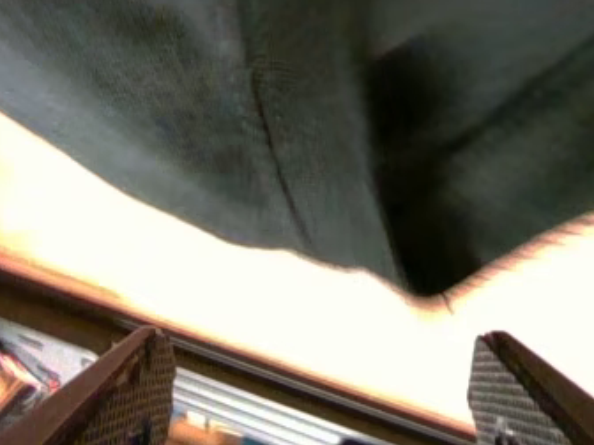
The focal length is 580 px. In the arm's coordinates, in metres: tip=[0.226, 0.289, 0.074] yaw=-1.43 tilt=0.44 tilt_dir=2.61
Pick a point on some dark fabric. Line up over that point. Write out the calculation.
Dark fabric: at (373, 43)
Going straight down, the gripper lands at: (408, 77)
Error right in the image ≈ -0.010 m
Error up in the image ≈ 0.010 m
Image right, in the arm's axes = (cos(yaw), sin(yaw)) = (cos(-1.43), sin(-1.43)) = (0.140, -0.990)
Image up, in the arm's axes = (-sin(yaw), cos(yaw)) = (0.990, 0.140)
Move = error right * image right + error up * image up = -0.010 * (0.140, -0.990) + 0.010 * (0.990, 0.140) = (0.009, 0.011) m
New position = tip + move = (0.226, 0.289) + (0.009, 0.011) = (0.235, 0.300) m
Distance to move = sqrt(0.009^2 + 0.011^2) = 0.014 m
Lined up already (within 0.02 m)? 0.014 < 0.02, so yes
